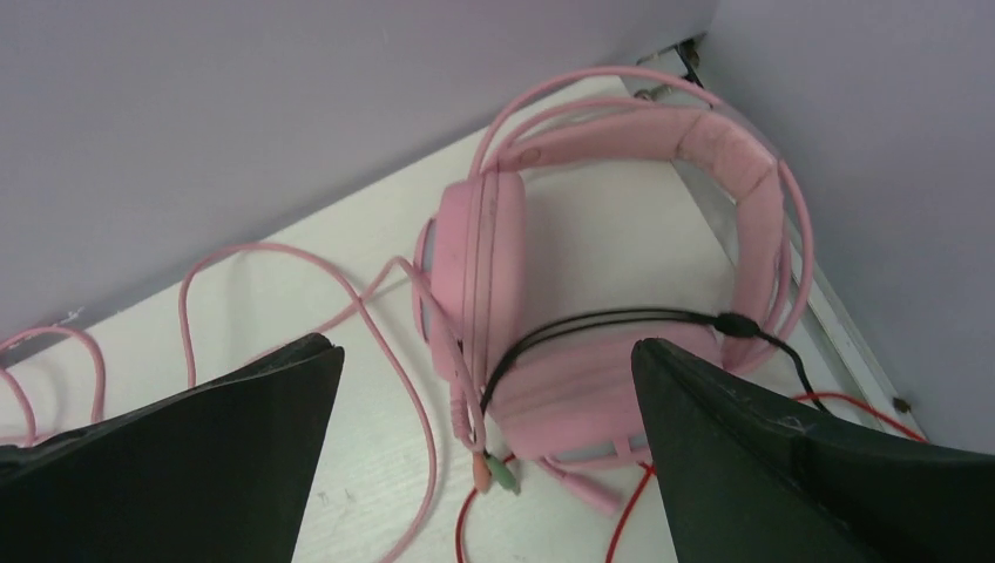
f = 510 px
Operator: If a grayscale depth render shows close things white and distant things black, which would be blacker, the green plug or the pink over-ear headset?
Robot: The green plug.
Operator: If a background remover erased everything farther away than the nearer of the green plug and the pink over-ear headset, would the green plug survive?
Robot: No.
